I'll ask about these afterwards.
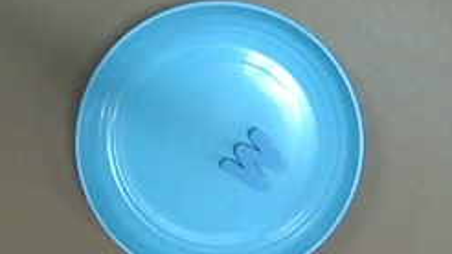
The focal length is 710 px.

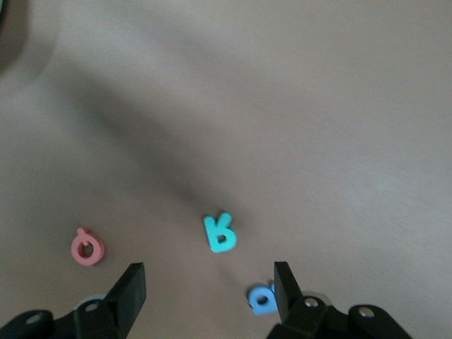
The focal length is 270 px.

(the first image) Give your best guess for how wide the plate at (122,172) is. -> ~198 mm
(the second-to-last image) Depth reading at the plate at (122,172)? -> ~502 mm
